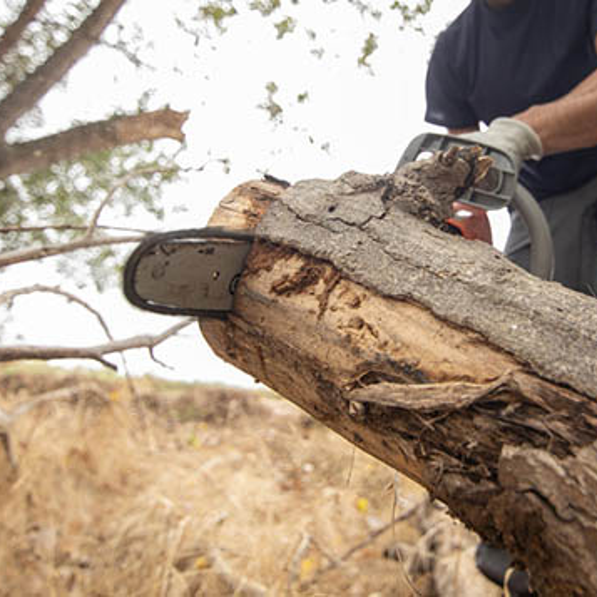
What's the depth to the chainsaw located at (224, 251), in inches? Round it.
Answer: It's roughly 26 in from the lens.
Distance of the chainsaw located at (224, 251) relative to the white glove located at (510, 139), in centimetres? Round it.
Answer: They're about 57 cm apart.
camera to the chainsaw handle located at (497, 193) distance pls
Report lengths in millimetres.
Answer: Estimated at 828 mm.
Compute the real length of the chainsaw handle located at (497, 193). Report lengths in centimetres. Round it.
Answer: Maybe 28 cm.
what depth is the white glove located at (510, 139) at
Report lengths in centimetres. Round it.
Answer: About 87 cm from the camera.
